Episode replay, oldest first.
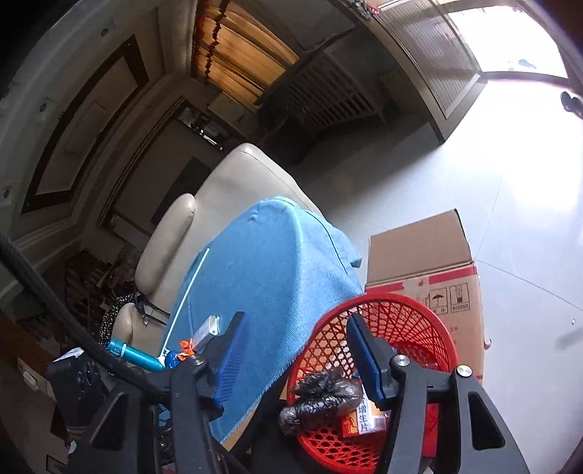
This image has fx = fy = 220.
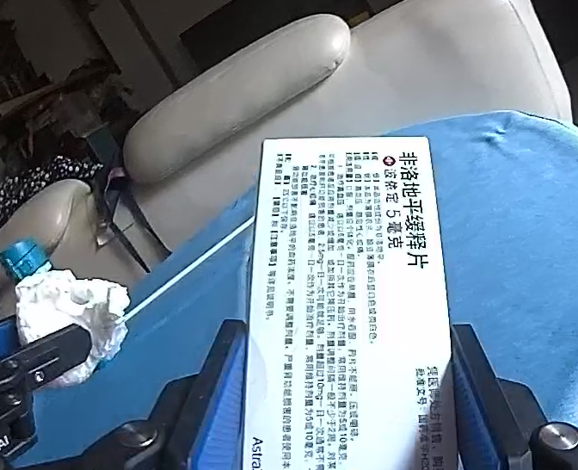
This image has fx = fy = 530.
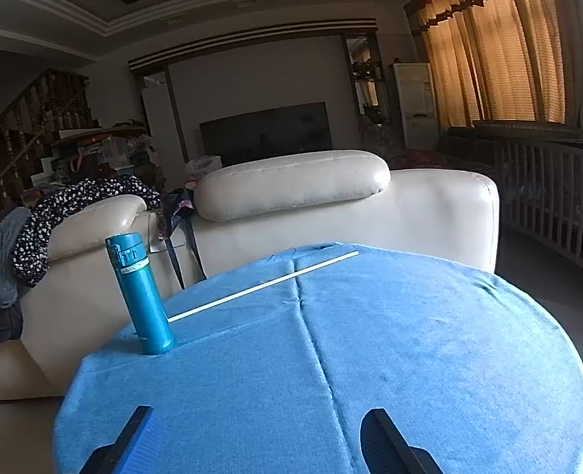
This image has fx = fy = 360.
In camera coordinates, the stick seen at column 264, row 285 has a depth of 0.81 m.
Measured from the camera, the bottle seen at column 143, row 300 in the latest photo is 0.57 m away.
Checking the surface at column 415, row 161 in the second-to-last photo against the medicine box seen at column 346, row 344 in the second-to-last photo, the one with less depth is the medicine box seen at column 346, row 344 in the second-to-last photo.
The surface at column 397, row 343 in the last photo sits 0.53 m from the camera.
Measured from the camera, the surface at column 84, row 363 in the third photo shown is 0.58 m away.
